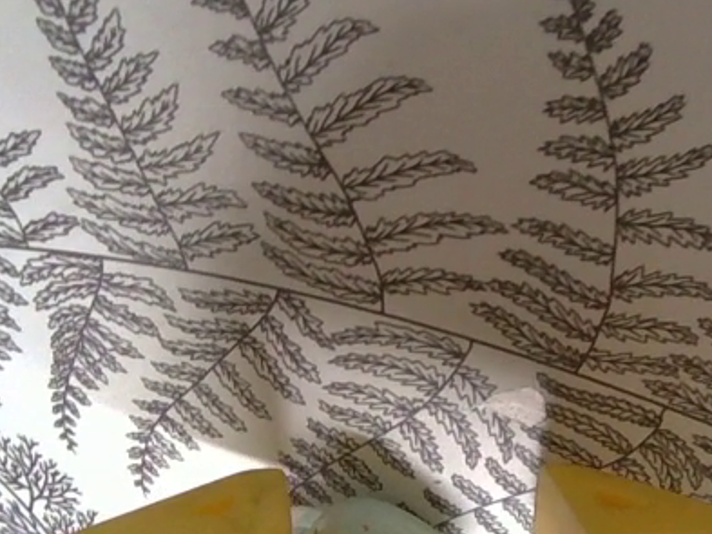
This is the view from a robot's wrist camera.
Please identify which of the spot at (13, 310) and the spot at (645, 9) is nearest the camera.
The spot at (645, 9).

What is the depth value of the spot at (618, 310)? Use cm.
8.0 cm.

i need the depth for the spot at (15, 19)
Use cm.
7.8 cm.

